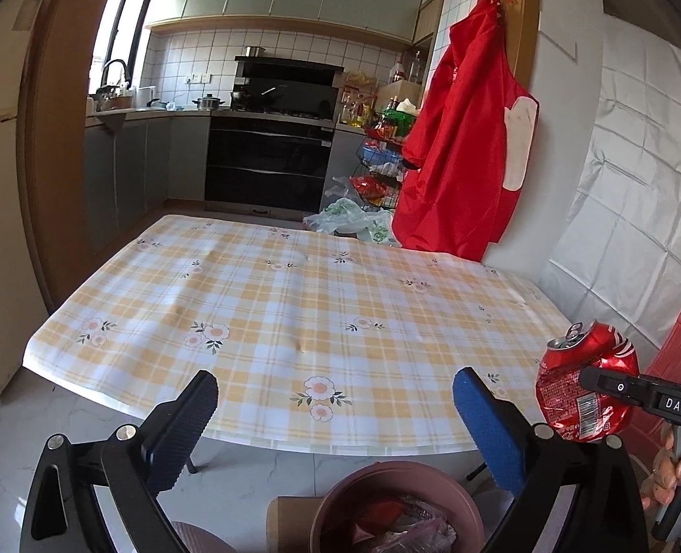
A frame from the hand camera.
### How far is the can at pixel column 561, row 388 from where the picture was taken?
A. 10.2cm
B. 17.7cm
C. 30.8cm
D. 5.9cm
B. 17.7cm

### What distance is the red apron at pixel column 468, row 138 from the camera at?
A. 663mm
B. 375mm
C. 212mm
A. 663mm

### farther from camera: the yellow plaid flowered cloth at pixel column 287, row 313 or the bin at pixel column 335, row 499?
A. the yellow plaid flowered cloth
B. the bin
A. the yellow plaid flowered cloth

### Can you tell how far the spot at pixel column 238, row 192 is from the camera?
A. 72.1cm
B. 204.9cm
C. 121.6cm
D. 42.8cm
B. 204.9cm

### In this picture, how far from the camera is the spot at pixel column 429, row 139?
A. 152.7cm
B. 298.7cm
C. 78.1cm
C. 78.1cm

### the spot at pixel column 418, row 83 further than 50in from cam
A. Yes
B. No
A. Yes

